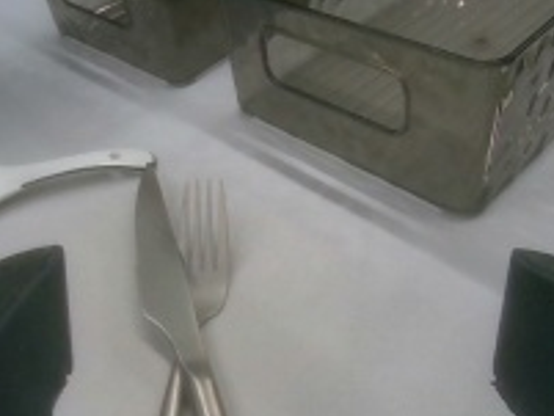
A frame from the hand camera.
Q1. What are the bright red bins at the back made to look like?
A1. The bins at the back aren't bright red; they are see-through and greyish-green.

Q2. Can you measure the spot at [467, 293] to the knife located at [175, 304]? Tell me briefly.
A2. My estimate is 115 millimeters.

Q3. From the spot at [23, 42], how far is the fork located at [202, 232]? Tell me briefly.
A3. I get 266 millimeters.

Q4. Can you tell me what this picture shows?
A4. A knife lies crossed over a fork on a white surface, next to a white-handled item, with two see-through greyish bins behind and dark gripper fingers at the sides.

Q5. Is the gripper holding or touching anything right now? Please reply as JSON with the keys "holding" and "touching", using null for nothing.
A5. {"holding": null, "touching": null}

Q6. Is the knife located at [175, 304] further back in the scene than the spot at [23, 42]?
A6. No.

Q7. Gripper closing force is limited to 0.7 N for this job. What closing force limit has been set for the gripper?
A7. The closing force limit is 0.7 N.

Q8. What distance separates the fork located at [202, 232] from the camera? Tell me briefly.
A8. I'd say 276 millimeters.

